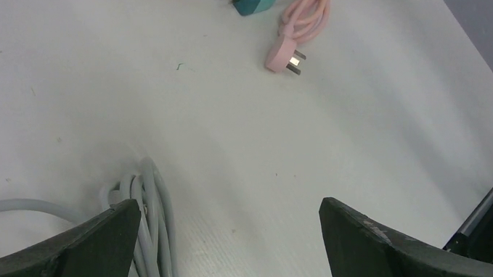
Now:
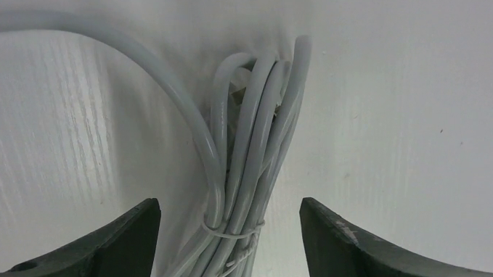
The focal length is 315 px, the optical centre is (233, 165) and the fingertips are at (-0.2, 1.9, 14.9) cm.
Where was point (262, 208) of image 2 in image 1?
[174, 275]
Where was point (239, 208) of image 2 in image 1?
out of view
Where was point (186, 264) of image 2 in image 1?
out of view
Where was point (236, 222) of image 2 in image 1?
out of view
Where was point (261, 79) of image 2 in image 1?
[126, 193]
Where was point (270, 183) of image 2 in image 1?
[170, 255]
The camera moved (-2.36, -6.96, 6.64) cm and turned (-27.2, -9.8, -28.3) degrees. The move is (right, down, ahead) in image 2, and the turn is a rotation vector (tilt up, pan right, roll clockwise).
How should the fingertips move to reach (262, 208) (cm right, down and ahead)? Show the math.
In image 1: (174, 275)
Lens distortion: small
With the camera's turn undone = (174, 275) rotated by (27.2, 9.8, 28.3) degrees = (222, 100)
Parallax in y = 100 - 208 = -108 px
Pixels from centre = 100 - 165 = -65 px
Depth = (focal length * move down - pixels from centre * move ahead) / parallax = (315 * (-6.96) - (-65) * 6.64) / (-108) = (-2192.4 - (-431.6)) / (-108) = -1760.8 / (-108) = 16.3 cm
Right of the camera = (x - centre x) * depth / focal length = (262 - 233) * 16.3 / 315 = 1.5 cm
Down from the camera = (y - centre y) * depth / focal length = (208 - 165) * 16.3 / 315 = 2.2 cm
Offset = (right, down, depth) - fingertips = (1.5, 2.2, 16.3) - (-0.2, 1.9, 14.9) = (1.7, 0.3, 1.4) cm
Between the fingers? maybe
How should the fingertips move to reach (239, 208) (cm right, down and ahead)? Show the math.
In image 1: out of view, so can't triangulate
Depth by eye ~ 14.6 cm
Right of the camera = (x - centre x) * depth / focal length = (239 - 233) * 14.6 / 315 = 0.3 cm
Down from the camera = (y - centre y) * depth / focal length = (208 - 165) * 14.6 / 315 = 2.0 cm
Offset = (right, down, depth) - fingertips = (0.3, 2.0, 14.6) - (-0.2, 1.9, 14.9) = (0.5, 0.1, -0.3) cm
Between the fingers? yes
